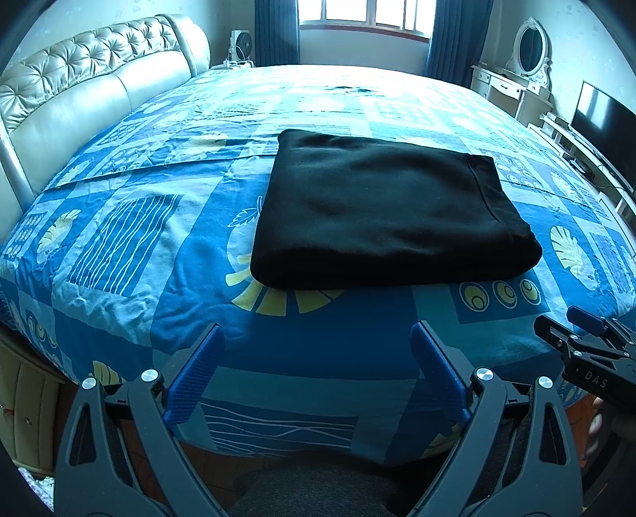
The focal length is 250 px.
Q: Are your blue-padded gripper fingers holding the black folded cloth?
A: No, it's lying on the bed.
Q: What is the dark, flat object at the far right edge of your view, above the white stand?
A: It is a flat-screen TV.
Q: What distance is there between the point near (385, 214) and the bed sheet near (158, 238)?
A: 10 in
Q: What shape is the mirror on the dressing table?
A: The mirror is oval.
